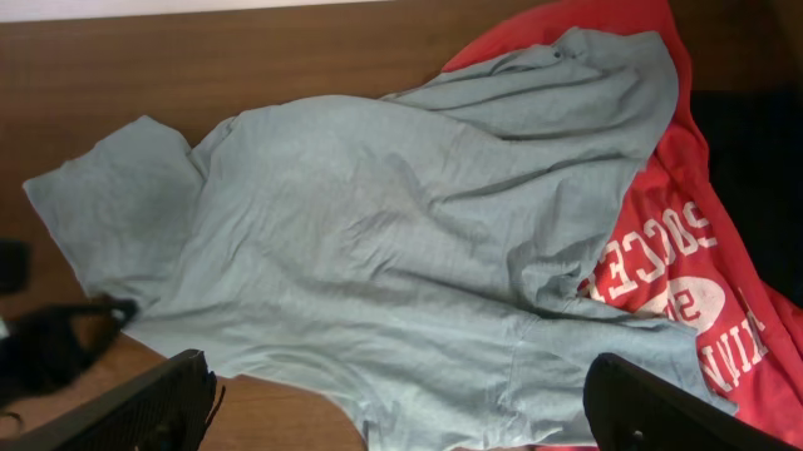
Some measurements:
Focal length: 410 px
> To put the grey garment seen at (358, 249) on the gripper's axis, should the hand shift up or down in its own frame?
Down.
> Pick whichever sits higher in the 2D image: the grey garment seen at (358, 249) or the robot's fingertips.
The grey garment seen at (358, 249).
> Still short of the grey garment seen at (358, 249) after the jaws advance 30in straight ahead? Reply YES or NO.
NO.
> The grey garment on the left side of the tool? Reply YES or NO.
YES.
